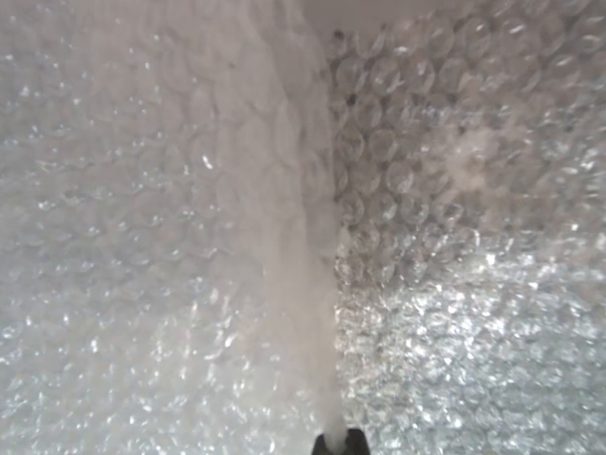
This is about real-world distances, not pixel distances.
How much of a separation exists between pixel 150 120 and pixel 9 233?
0.061 meters

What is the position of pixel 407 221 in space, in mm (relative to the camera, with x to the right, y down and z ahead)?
(33, -2, 114)

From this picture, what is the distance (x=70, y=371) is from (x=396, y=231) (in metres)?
0.126

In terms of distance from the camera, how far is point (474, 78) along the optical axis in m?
0.100

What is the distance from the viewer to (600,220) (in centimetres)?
10.1

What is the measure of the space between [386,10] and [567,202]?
7.2 cm

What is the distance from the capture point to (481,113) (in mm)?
102

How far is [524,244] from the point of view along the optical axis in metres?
0.107

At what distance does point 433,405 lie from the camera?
0.417 feet

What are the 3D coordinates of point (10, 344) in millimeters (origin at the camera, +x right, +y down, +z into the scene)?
(-103, 39, 143)

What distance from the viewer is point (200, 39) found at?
10.9cm

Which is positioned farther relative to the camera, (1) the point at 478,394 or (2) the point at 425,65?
(1) the point at 478,394

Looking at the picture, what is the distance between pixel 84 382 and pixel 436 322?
0.419ft

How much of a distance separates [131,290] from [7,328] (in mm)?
50

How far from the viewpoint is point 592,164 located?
0.322ft

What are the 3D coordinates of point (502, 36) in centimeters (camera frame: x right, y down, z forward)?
(5.4, -4.8, 9.6)

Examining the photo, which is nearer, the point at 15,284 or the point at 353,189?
the point at 353,189

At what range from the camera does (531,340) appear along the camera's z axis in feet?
0.371

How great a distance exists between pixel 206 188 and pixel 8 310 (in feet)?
0.275

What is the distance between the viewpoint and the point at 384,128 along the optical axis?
10.8 cm

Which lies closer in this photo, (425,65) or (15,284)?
(425,65)
